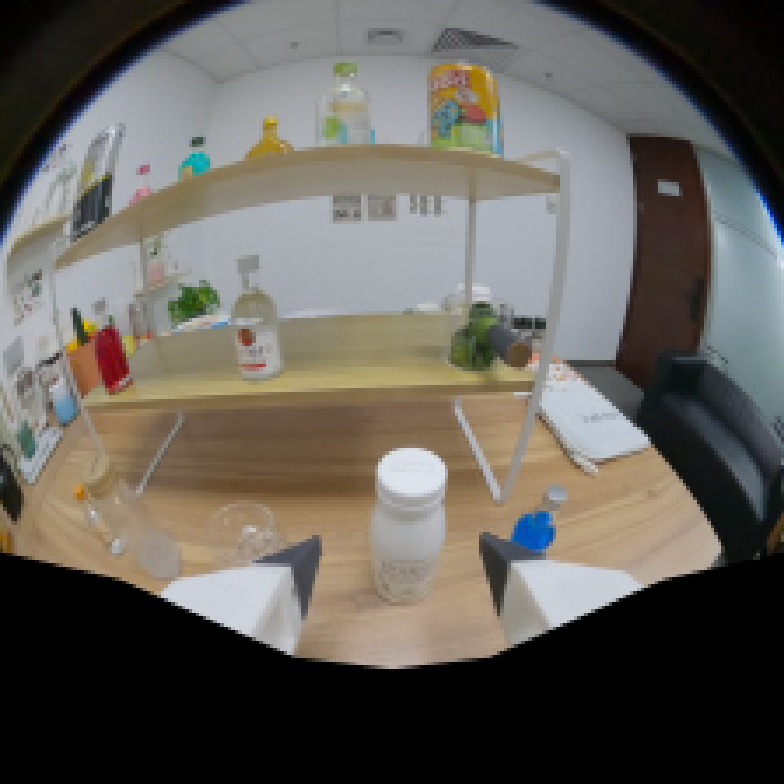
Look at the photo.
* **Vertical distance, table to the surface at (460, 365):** 0.164 meters
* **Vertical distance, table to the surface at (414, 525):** 0.127 meters
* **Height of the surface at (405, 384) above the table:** 0.160 meters
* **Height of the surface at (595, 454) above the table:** 0.019 meters
